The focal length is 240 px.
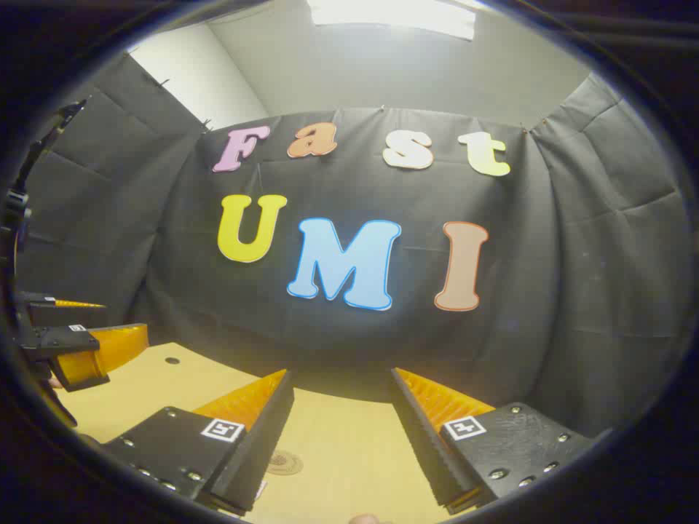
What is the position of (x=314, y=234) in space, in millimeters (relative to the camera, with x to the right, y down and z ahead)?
(-117, -103, 761)

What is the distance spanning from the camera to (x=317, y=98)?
169.5 cm

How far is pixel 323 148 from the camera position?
33.61 inches

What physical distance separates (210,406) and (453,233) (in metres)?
0.689

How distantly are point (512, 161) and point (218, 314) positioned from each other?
4.372ft

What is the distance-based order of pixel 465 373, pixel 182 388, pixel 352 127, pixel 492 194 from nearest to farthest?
pixel 182 388 < pixel 465 373 < pixel 492 194 < pixel 352 127

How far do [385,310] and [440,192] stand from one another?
0.459 metres

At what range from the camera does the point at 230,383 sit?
1.823 ft

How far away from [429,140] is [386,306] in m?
0.728

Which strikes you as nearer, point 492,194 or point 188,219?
point 492,194

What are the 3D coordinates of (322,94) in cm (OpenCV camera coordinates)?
(-24.7, -179.3, 165.2)

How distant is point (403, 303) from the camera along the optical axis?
2.086 ft

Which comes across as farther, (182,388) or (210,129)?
(210,129)

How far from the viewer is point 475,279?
60.2 cm

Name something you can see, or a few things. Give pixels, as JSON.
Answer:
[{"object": "coaster", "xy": [284, 461]}, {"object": "desktop", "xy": [344, 451]}]

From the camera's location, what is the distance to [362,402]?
623mm

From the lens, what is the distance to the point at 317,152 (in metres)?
0.854

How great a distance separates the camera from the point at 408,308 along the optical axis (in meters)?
0.631
